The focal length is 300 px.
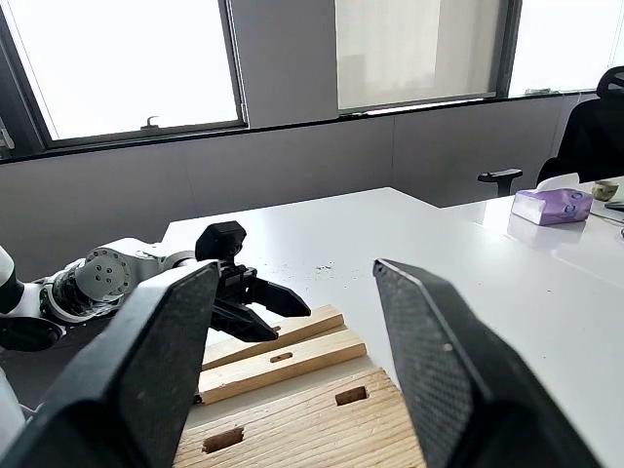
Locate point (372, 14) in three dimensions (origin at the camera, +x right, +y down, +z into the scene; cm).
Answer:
(29.7, -105.6, 132.2)

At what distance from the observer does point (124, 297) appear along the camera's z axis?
33.1 centimetres

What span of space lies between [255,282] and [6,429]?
227mm

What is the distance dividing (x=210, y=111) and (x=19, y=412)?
4.509ft

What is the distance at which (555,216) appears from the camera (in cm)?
65.0

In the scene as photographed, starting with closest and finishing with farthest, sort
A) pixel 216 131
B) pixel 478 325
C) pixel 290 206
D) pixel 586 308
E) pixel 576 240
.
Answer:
1. pixel 478 325
2. pixel 586 308
3. pixel 576 240
4. pixel 290 206
5. pixel 216 131

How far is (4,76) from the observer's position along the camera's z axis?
114.6 centimetres

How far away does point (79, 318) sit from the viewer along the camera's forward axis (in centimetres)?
34.0

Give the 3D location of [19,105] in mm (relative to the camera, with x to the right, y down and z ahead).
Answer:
(-1195, -602, 1201)

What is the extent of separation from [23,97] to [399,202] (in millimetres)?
1558

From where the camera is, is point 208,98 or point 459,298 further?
point 208,98

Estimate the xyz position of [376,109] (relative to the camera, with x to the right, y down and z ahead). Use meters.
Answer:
(0.349, -0.699, 1.469)

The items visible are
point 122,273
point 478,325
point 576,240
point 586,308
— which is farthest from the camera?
point 576,240

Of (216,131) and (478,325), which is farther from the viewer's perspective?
(216,131)

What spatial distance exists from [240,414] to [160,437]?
270 millimetres

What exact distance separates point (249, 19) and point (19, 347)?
1327 mm

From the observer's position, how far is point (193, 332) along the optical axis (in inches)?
3.29

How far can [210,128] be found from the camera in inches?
53.46

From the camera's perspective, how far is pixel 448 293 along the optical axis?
2.83 inches

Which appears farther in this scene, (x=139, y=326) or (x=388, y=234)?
(x=388, y=234)

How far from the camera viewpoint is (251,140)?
1.317 meters

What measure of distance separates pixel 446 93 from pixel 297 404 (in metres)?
1.748

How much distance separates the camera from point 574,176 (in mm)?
658
